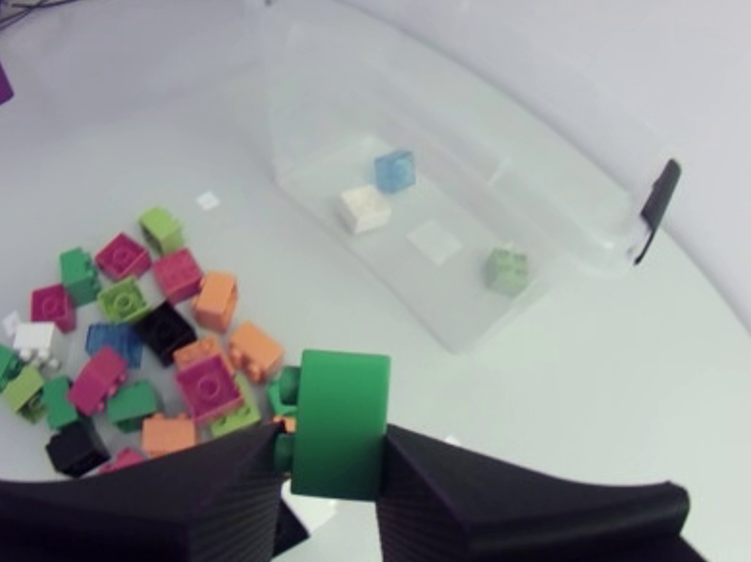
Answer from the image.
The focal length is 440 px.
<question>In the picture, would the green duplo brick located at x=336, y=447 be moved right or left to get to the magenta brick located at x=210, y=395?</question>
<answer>Left</answer>
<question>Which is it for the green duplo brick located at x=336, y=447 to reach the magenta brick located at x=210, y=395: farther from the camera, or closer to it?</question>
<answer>Farther</answer>
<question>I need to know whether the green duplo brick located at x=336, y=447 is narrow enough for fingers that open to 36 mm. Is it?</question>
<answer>Yes</answer>
